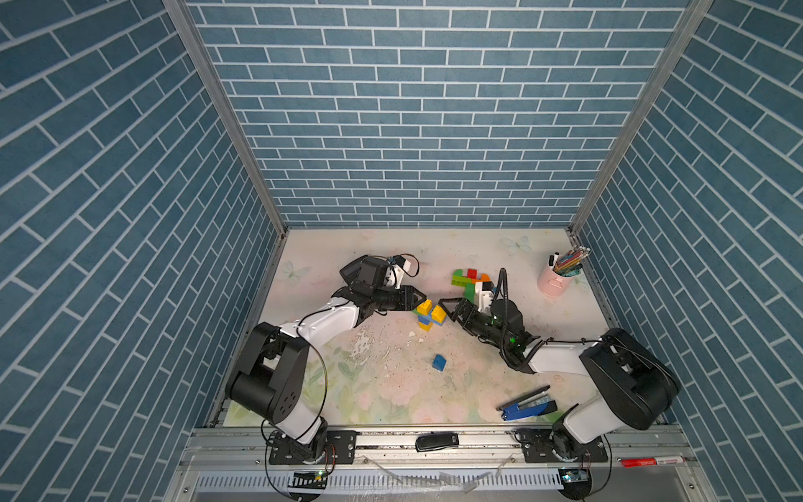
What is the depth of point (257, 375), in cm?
46.8
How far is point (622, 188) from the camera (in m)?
1.005
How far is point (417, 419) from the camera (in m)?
0.800
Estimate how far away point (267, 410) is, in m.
0.443
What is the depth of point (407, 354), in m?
0.906
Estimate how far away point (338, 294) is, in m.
0.666
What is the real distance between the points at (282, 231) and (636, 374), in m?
1.213
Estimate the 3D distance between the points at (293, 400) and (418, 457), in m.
0.421
